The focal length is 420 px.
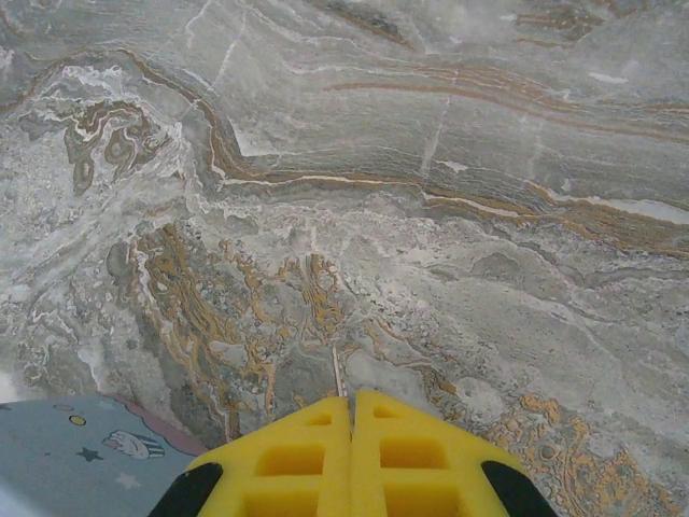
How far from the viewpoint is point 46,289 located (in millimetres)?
181

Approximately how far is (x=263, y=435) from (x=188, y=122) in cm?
16.1

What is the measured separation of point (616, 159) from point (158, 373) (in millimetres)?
195

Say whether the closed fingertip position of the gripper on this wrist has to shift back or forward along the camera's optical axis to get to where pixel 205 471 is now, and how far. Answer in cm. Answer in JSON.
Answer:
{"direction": "back", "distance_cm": 3.1}

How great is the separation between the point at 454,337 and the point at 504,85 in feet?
0.34

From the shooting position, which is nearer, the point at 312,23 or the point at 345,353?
the point at 345,353

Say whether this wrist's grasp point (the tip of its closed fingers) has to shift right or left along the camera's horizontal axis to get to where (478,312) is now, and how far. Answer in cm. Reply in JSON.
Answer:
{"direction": "right", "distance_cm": 4.7}

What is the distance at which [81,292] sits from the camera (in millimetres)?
178

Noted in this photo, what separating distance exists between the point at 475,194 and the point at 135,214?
14.4 centimetres

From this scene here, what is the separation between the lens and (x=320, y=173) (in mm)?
175

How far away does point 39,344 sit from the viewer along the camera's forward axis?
0.574ft

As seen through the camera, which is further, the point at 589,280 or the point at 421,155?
the point at 421,155

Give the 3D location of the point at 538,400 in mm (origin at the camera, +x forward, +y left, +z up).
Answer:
(142, -65, -48)

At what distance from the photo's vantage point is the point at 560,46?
173mm

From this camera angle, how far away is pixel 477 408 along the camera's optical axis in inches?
5.67

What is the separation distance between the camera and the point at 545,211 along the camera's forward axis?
0.516 feet

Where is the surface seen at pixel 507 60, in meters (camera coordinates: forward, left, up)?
(0.175, -0.067, 0.083)

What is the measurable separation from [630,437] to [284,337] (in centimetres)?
12.2

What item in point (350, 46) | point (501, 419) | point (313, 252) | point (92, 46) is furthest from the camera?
point (92, 46)

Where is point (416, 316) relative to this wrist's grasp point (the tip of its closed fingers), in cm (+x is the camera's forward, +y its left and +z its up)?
(6.1, -2.5, 1.4)

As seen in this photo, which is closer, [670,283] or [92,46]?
[670,283]

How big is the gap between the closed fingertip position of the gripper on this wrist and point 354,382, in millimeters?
60

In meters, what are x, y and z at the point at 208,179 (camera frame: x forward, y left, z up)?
(0.182, 0.060, 0.034)

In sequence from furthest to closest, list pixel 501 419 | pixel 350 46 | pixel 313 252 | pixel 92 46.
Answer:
1. pixel 92 46
2. pixel 350 46
3. pixel 313 252
4. pixel 501 419

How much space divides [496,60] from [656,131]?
0.220ft

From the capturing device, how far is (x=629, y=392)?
5.44 inches

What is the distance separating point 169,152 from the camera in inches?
7.44
